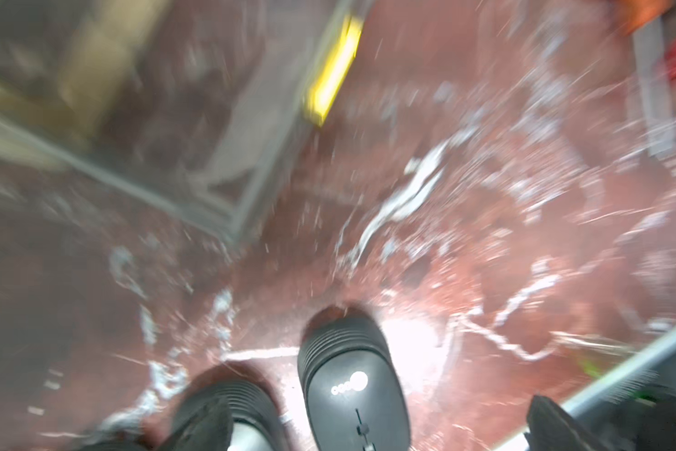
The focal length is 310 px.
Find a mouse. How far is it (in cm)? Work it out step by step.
Pixel: (353, 394)
Edges: (307, 415), (400, 386)
Span in the image = √((400 - 307)² + (415 - 386)²) = 97 px
Real span ≈ 5.7 cm
Distance from the camera = focal length · real span / span in the image = 310 · 5.7 / 97 = 18.2 cm
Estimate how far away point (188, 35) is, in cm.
19.5
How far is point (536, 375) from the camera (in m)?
0.231
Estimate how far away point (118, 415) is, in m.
0.184
